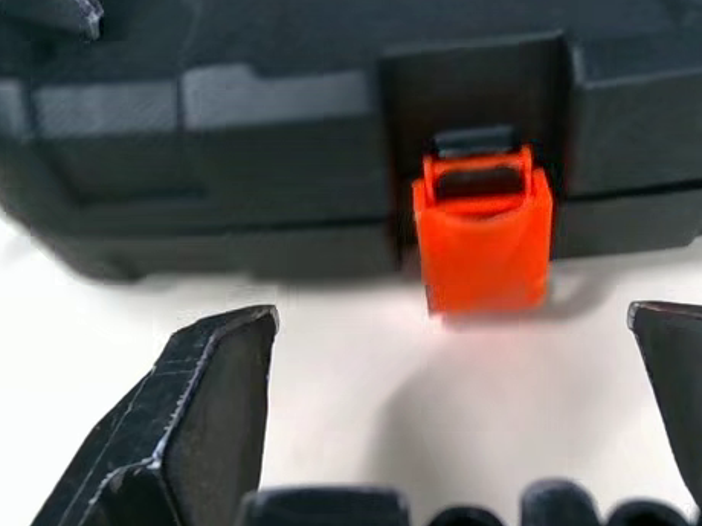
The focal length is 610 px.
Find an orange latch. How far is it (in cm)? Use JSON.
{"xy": [484, 209], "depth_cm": 12.3}
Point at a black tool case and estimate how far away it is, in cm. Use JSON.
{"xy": [254, 110], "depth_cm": 12.0}
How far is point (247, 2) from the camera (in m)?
0.14
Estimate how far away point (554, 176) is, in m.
0.14
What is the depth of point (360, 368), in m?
0.14
